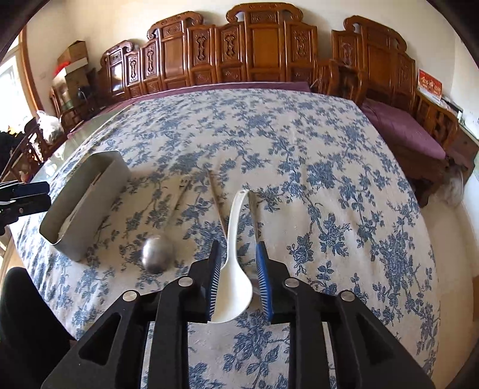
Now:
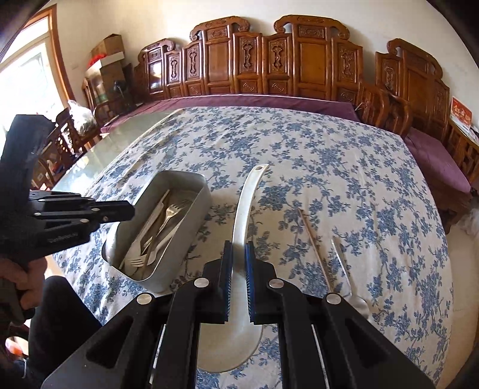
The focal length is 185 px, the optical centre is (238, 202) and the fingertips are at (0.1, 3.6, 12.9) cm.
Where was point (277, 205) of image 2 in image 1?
[186, 169]
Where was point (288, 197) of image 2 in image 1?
[200, 161]
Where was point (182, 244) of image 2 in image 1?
[93, 214]
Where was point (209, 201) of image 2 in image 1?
[126, 175]
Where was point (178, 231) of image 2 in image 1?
[85, 201]
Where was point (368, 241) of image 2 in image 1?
[291, 196]
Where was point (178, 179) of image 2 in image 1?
[106, 161]
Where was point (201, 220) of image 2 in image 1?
[116, 192]
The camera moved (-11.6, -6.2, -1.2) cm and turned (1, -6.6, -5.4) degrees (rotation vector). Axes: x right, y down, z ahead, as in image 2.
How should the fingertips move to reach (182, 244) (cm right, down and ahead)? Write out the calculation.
Match in image 1: (93, 214)
Lens distortion: too large to triangulate
Depth by eye: about 25.8 cm
Right of the camera: about -8.2 cm
Down from the camera: about 6.2 cm
Offset = (right, down, depth) - fingertips = (-8.2, 6.2, 25.8) - (0.1, 3.6, 12.9) = (-8.3, 2.6, 12.9) cm
If I closed now, would that point be between the fingertips? no
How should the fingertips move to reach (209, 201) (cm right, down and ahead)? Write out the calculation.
Match in image 1: (126, 175)
Lens distortion: too large to triangulate
Depth by eye: about 32.8 cm
Right of the camera: about -5.1 cm
Down from the camera: about 0.0 cm
Offset = (right, down, depth) - fingertips = (-5.1, 0.0, 32.8) - (0.1, 3.6, 12.9) = (-5.2, -3.6, 19.9) cm
If I closed now, would that point be between the fingertips? no
